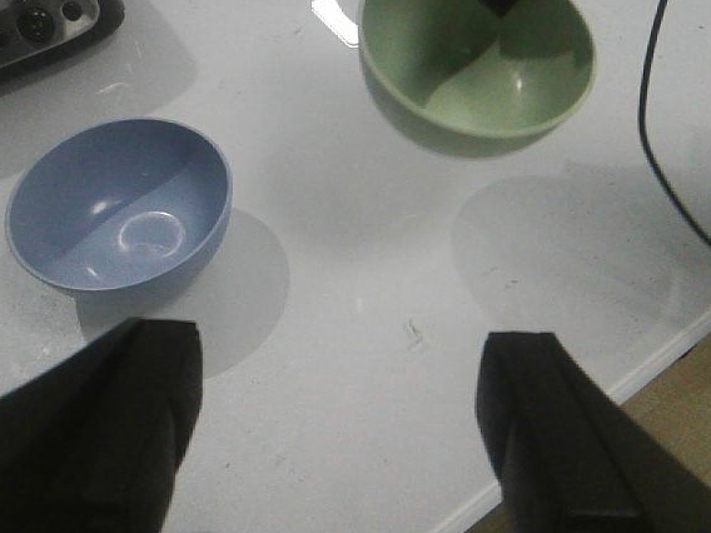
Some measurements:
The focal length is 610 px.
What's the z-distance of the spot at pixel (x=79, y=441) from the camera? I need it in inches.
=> 3
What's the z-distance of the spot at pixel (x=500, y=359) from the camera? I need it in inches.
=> 4
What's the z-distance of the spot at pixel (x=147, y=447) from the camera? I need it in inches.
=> 3
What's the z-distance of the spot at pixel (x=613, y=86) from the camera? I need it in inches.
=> 19
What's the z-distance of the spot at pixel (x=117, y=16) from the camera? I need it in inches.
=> 20
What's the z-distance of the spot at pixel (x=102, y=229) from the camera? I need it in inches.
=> 16
